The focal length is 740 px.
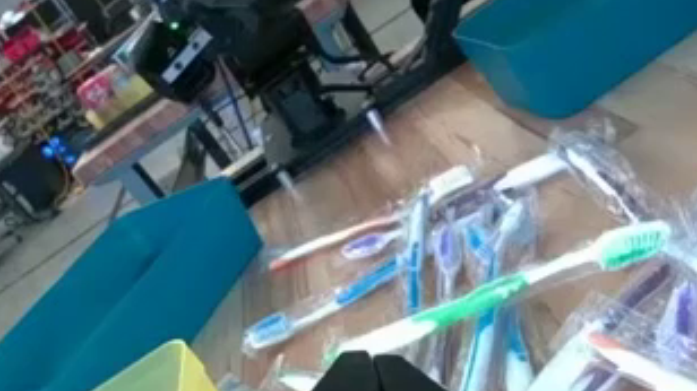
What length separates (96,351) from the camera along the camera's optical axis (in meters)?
0.523

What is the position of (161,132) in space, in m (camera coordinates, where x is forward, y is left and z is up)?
(1.867, 0.476, 0.158)

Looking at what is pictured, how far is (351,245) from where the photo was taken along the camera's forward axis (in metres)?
0.571

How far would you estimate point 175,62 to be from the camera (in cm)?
61.2

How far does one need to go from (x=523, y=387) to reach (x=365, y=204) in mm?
319

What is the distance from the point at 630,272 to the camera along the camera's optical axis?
1.193 feet

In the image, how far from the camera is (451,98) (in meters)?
0.718

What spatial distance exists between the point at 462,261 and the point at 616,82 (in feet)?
0.641

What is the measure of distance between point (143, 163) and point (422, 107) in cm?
139.3

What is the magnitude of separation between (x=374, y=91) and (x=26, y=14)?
15.261 feet

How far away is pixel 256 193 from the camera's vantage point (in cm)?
80.8

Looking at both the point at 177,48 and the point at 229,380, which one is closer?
the point at 229,380

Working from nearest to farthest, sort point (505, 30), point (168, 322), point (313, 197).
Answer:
point (168, 322)
point (505, 30)
point (313, 197)

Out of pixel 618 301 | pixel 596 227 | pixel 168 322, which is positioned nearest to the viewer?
pixel 618 301

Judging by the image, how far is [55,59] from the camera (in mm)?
4939

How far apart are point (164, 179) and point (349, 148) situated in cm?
138.8

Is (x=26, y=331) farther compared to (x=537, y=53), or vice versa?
(x=26, y=331)

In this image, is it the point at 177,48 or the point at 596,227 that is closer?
the point at 596,227

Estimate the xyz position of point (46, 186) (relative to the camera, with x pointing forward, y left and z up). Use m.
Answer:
(5.207, 2.178, 0.063)

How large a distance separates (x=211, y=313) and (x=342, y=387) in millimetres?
549

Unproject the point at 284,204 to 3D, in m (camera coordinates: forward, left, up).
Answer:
(0.750, 0.066, -0.010)

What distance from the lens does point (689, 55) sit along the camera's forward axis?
52.0cm

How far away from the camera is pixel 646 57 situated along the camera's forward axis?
54.5 cm
